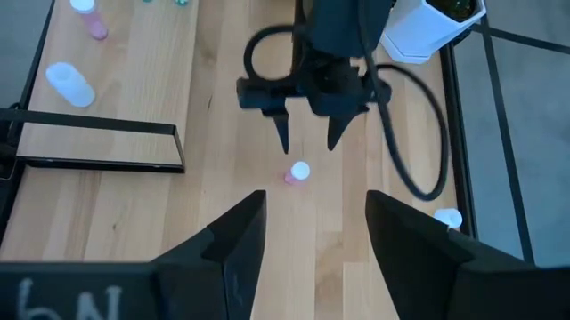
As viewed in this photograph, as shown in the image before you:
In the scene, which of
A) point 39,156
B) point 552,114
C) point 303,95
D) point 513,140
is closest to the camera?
point 303,95

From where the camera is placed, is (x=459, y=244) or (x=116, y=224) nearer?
(x=459, y=244)

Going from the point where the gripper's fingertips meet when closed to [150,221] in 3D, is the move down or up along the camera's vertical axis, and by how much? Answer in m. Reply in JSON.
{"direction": "down", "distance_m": 0.075}

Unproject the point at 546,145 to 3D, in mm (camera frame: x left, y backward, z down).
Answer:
(-1793, -1933, -83)

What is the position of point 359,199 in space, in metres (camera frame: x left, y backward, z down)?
(-0.132, -0.506, 0.074)

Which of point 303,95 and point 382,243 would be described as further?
point 303,95

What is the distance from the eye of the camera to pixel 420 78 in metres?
0.616

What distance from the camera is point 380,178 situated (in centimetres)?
52.8

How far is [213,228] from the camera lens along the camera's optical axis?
0.247 ft

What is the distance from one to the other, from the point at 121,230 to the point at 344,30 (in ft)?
1.264

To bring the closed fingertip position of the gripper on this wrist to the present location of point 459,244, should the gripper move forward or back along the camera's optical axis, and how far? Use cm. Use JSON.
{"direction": "back", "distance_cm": 4.3}

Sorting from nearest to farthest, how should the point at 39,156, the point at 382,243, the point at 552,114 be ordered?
the point at 382,243 < the point at 39,156 < the point at 552,114

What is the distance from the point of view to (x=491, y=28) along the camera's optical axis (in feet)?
6.921

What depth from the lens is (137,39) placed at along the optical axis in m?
0.430

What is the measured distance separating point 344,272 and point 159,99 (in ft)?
1.290

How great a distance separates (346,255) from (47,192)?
45.1cm

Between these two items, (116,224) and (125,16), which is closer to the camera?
(116,224)

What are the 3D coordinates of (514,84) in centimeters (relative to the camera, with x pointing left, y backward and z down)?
(-163.8, -201.2, -51.7)

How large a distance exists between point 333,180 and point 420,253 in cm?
43.7

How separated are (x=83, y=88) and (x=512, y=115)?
7.888 ft

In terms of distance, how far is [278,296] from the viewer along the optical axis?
0.431 m

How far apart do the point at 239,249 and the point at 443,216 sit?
1.659 feet

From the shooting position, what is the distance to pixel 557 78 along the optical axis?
2.148m

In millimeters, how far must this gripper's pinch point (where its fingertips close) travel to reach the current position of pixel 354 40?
170

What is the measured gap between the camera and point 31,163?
377 millimetres

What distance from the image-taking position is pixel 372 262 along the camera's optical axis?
483 mm

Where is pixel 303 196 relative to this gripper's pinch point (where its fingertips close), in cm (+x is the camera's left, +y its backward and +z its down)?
(-2.1, -37.3, 4.6)
